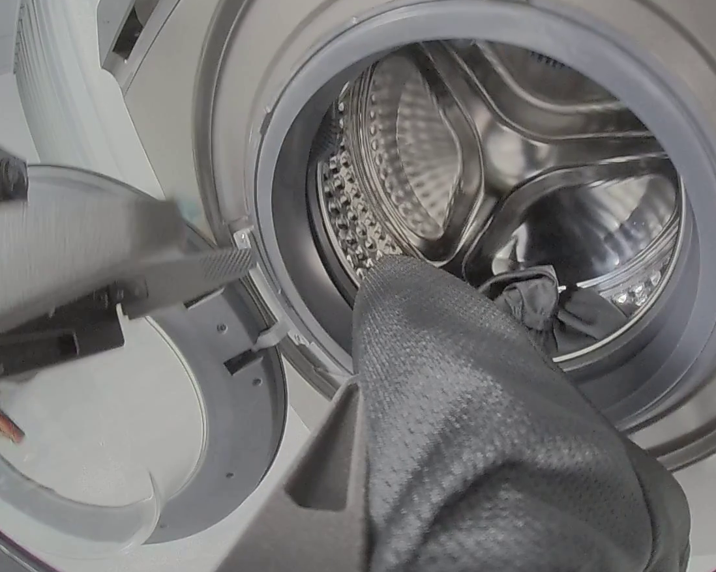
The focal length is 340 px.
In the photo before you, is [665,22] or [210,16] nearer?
[665,22]

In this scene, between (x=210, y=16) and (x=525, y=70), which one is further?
(x=525, y=70)

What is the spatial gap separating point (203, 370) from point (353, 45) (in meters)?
0.297

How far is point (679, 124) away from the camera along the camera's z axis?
0.289 ft

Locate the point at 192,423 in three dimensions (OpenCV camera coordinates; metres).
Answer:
(-0.164, 0.145, 0.326)

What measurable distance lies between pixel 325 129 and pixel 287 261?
116 mm

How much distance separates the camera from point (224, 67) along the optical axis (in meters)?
0.202

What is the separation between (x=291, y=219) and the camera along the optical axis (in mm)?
282

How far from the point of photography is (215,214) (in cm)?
30.5

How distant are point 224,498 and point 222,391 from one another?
15.3 centimetres

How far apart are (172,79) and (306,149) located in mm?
131

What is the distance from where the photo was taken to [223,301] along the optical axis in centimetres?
30.0

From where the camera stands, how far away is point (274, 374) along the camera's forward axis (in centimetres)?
34.5

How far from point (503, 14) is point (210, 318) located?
309 millimetres

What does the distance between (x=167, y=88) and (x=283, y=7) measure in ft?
0.476

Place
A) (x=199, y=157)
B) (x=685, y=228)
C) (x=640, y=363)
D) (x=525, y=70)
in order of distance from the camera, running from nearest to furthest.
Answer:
(x=685, y=228)
(x=640, y=363)
(x=199, y=157)
(x=525, y=70)

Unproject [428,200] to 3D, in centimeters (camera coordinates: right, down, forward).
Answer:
(11.0, -13.1, 50.9)

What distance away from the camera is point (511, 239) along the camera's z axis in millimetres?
486

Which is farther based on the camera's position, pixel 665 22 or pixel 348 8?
pixel 348 8

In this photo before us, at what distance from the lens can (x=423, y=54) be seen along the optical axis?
37.1 centimetres

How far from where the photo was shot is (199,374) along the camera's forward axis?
30.8 centimetres

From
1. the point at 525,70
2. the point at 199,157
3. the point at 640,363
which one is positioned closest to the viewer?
the point at 640,363

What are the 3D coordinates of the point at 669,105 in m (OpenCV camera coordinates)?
(0.121, -0.062, 0.087)
